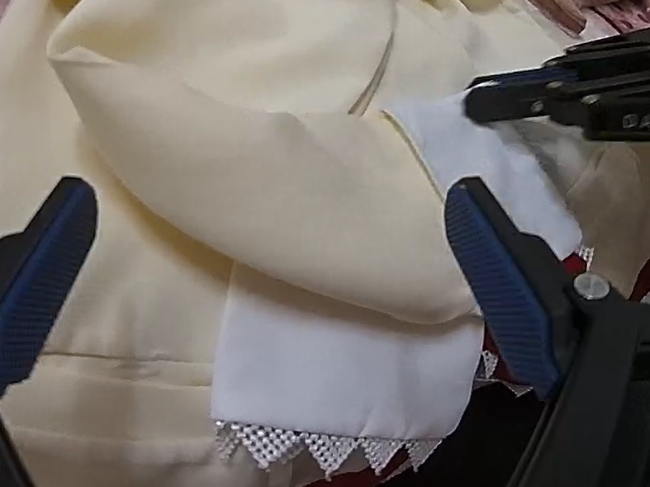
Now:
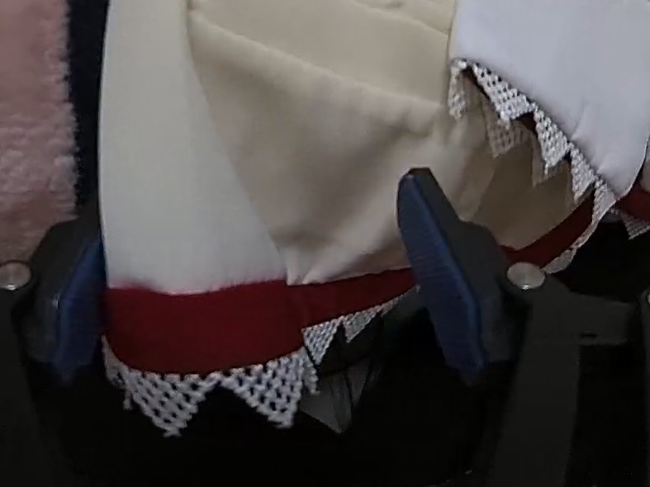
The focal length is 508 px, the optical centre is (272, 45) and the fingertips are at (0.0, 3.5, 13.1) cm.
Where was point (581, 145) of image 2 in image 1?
[373, 435]
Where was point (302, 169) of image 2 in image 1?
out of view
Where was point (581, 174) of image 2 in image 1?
[381, 452]
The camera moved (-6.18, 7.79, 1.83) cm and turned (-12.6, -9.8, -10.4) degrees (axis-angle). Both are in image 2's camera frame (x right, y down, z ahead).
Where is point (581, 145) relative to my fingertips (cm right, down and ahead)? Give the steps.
In image 1: (373, 435)
Lens distortion: too large to triangulate
Depth ≈ 13.9 cm
Right of the camera ≈ 9.9 cm
Down from the camera ≈ 3.2 cm
Offset = (right, down, depth) - fingertips = (9.9, 3.2, 13.9) - (0.0, 3.5, 13.1) = (9.9, -0.3, 0.8) cm
Would the fingertips close on that exact spot? no
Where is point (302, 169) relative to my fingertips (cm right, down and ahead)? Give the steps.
In image 1: out of view, so can't triangulate
Depth ≈ 11.7 cm
Right of the camera = (x - centre x) × depth / focal length = (302 - 272) × 11.7 / 508 = 0.7 cm
Down from the camera = (y - centre y) × depth / focal length = (169 - 45) × 11.7 / 508 = 2.9 cm
Offset = (right, down, depth) - fingertips = (0.7, 2.9, 11.7) - (0.0, 3.5, 13.1) = (0.7, -0.6, -1.4) cm
Would the fingertips close on that exact spot? yes
